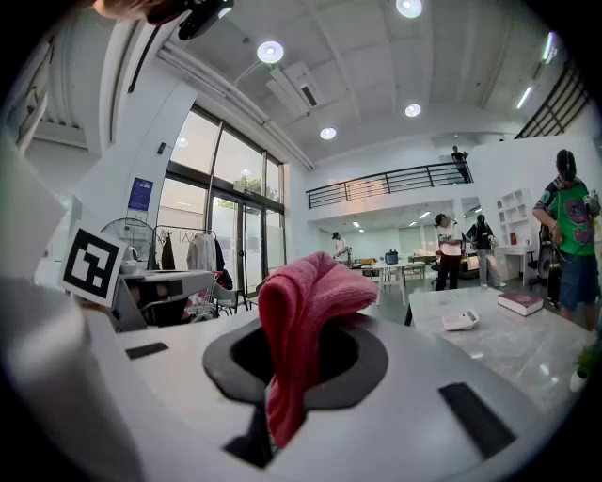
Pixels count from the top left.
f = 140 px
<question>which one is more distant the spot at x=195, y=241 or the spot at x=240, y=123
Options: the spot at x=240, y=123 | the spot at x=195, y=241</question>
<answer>the spot at x=240, y=123</answer>
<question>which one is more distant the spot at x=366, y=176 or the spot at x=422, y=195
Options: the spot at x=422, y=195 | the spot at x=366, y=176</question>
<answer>the spot at x=366, y=176</answer>
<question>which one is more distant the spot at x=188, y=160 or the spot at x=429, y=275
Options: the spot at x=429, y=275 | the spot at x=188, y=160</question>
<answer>the spot at x=429, y=275</answer>
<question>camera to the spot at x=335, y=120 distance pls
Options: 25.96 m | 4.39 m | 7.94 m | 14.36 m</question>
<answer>4.39 m</answer>
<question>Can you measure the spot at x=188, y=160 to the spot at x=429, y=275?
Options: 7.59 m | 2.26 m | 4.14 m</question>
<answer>7.59 m</answer>
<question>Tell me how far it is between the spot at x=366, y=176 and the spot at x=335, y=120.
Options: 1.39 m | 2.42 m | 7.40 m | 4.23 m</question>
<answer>2.42 m</answer>
